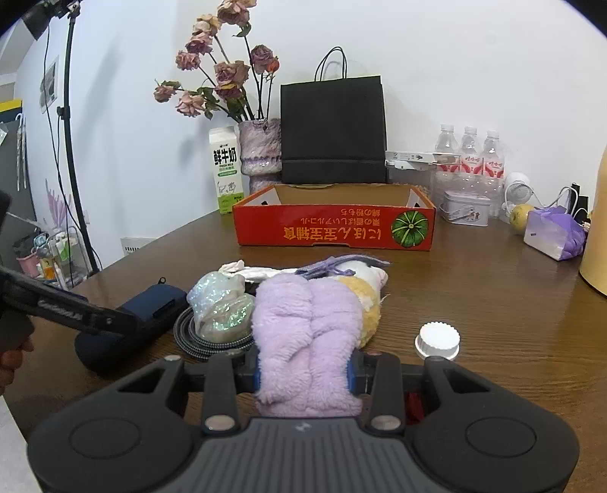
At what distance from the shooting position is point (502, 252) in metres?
0.403

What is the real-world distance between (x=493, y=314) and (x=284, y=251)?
0.317 meters

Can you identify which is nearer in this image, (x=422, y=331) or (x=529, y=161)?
(x=422, y=331)

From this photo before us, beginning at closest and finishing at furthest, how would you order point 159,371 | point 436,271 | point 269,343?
1. point 159,371
2. point 269,343
3. point 436,271

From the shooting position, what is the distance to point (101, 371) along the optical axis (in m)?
0.205

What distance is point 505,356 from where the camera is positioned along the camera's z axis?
0.654 feet

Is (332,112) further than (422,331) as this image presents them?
Yes

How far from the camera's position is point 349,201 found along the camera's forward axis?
2.054ft

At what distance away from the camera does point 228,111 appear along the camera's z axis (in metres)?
0.636

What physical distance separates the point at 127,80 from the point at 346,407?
4.468 feet

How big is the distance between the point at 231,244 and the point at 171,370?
434 mm

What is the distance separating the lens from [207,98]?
0.630 m

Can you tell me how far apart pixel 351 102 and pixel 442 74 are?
0.270m

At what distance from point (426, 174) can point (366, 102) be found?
0.209 meters

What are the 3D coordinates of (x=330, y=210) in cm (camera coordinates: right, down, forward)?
(3.9, -9.5, 41.8)

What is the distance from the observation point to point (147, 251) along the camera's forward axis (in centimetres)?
50.9

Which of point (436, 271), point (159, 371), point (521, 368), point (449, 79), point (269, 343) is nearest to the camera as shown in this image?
point (159, 371)

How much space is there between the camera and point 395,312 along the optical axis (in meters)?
0.279

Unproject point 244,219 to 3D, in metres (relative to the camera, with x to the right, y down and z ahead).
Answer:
(-0.100, -0.090, 0.454)

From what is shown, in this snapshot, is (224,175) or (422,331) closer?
(422,331)

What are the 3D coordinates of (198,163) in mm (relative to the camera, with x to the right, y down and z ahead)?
(-367, -382, 876)

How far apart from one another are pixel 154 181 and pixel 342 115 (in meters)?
0.807

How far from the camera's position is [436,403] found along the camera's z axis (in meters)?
0.065
